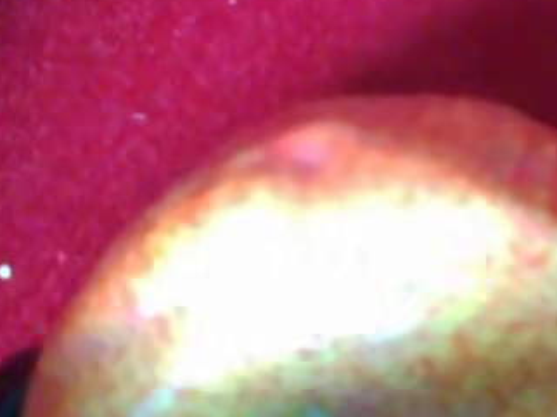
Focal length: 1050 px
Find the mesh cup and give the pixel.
I can't spot any mesh cup.
